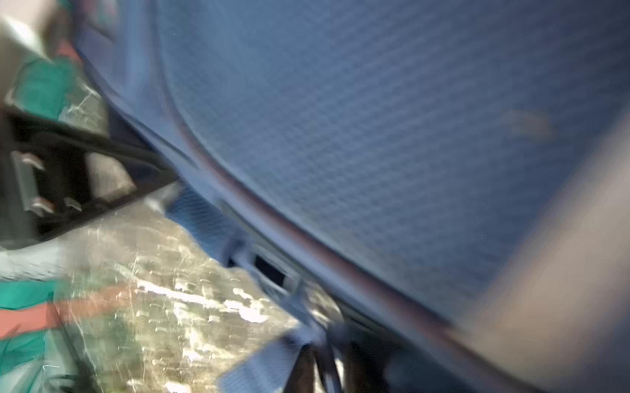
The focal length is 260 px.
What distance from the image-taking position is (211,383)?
20.1 centimetres

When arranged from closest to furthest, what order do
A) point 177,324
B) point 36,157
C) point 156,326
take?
point 36,157 < point 177,324 < point 156,326

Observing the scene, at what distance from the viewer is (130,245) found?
30.4 centimetres

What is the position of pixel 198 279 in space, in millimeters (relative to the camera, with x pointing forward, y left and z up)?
(216, 97, -66)

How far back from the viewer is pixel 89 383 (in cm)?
38.2

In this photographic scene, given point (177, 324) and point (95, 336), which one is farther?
point (95, 336)

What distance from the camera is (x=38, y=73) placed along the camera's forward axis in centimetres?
49.7

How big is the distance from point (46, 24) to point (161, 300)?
0.212 metres

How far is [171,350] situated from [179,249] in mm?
92

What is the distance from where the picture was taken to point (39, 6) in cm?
13.9

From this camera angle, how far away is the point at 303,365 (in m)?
0.075

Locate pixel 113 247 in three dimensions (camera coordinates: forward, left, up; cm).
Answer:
(33.7, 25.8, -6.3)

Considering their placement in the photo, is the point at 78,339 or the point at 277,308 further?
the point at 78,339

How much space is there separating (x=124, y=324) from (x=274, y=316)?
0.265m

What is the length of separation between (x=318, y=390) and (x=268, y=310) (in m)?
0.053

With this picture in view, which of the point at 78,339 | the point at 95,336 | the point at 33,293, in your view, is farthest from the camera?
the point at 33,293

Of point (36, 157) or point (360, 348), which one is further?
point (36, 157)

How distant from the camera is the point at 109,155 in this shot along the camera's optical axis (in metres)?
0.143

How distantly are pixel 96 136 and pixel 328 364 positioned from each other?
157 millimetres

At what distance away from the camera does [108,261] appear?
1.140ft

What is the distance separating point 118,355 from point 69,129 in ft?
1.007

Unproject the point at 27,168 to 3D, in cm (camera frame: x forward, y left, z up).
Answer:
(13.6, 14.5, 1.3)

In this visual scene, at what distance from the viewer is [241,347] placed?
18.0 cm
